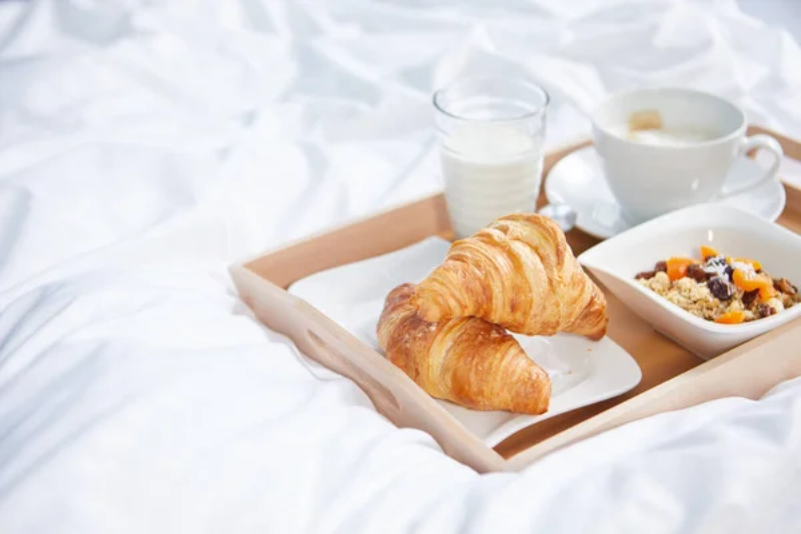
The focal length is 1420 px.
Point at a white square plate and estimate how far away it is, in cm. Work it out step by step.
Pixel: (556, 353)
Opposite edges: (305, 278), (622, 393)
Span in the image = √((622 - 305)² + (393 - 278)²) = 337 px
Actual span ≈ 20.4 cm
Depth = focal length × actual span / span in the image = 1420 × 20.4 / 337 = 86.0 cm
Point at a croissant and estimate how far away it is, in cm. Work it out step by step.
Pixel: (515, 281)
Opposite edges: (431, 273), (602, 293)
Span in the image = √((602 - 431)² + (293 - 273)²) = 172 px
Actual span ≈ 9.8 cm
Depth = focal length × actual span / span in the image = 1420 × 9.8 / 172 = 80.9 cm
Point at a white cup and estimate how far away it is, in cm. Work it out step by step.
Pixel: (673, 148)
Opposite edges: (596, 148), (781, 150)
Span in the image = √((781 - 596)² + (150 - 148)²) = 185 px
Actual span ≈ 12.7 cm
Depth = focal length × actual span / span in the image = 1420 × 12.7 / 185 = 97.5 cm
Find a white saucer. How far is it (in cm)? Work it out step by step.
Pixel: (606, 211)
Opposite edges: (545, 192), (785, 198)
Span in the image = √((785 - 545)² + (198 - 192)²) = 240 px
Actual span ≈ 17.3 cm
Depth = focal length × actual span / span in the image = 1420 × 17.3 / 240 = 102.4 cm
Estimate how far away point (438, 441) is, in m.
0.78
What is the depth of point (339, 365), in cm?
85.1
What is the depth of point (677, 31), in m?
1.31
